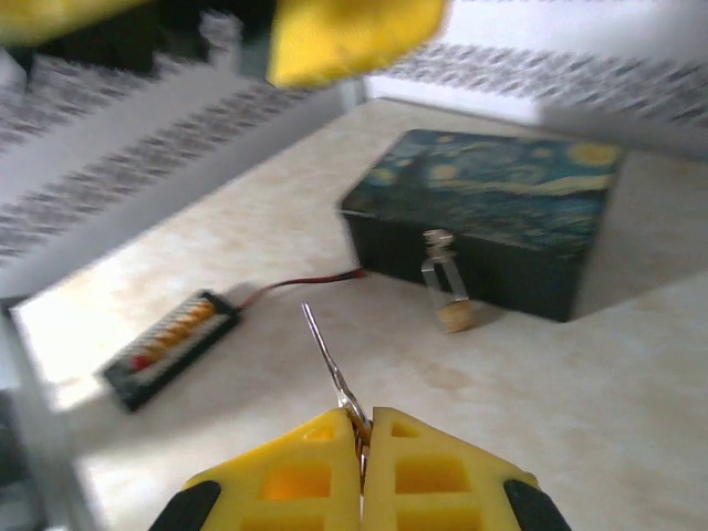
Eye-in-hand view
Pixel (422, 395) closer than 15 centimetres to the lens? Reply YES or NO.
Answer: NO.
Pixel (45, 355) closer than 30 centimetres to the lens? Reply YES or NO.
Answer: NO.
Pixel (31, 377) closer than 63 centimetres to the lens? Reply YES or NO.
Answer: YES.
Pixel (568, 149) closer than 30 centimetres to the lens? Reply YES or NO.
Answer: NO.
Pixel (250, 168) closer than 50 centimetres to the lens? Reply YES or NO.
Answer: NO.
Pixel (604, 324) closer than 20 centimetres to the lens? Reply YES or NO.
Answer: NO.
